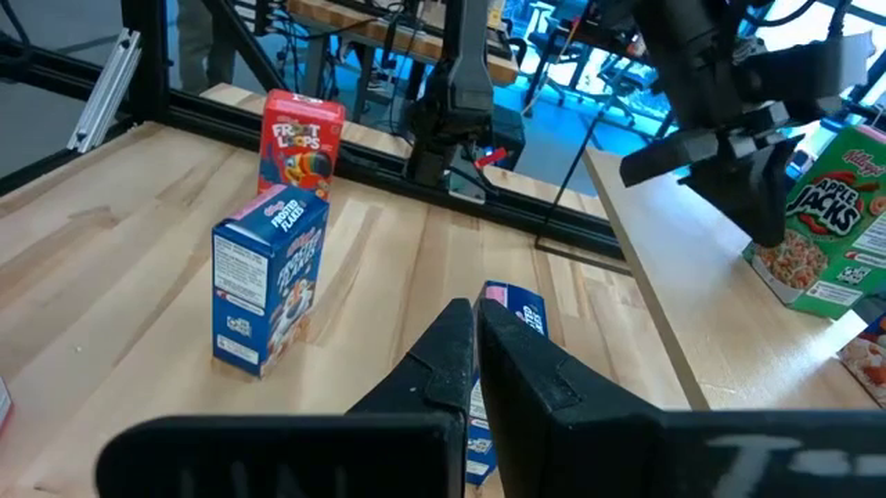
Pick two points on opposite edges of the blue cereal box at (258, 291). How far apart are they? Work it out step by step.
Physical size: about 13.4 cm
Edge pixels: (245, 370), (276, 186)
Size in the image = sqrt((276 - 245)^2 + (370 - 186)^2) = 187 px
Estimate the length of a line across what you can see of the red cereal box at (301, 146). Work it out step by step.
Physical size: about 7.3 cm
Edge pixels: (262, 140), (337, 152)
Size in the image = sqrt((337 - 262)^2 + (152 - 140)^2) = 76 px
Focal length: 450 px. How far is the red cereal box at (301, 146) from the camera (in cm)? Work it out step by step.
Distance = focal length * physical size / size in the image = 450 * 7.3 / 76 = 43.2 cm
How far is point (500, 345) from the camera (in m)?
0.08
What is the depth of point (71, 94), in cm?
56.5
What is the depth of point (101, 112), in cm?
49.5
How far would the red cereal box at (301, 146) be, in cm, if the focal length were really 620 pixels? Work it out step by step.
Distance = focal length * physical size / size in the image = 620 * 7.3 / 76 = 59.6 cm
